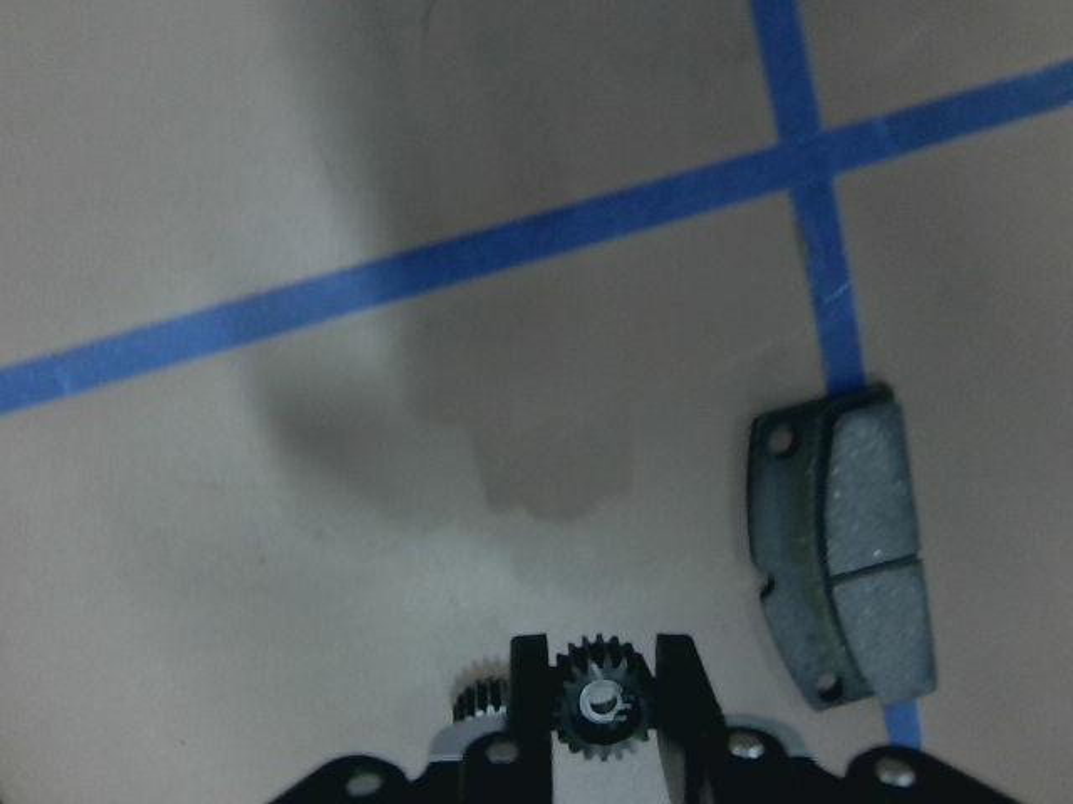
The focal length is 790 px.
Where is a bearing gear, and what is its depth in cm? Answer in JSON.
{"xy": [606, 679], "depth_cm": 14.9}
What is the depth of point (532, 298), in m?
0.18
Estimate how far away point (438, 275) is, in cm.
17.5
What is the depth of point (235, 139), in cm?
16.2
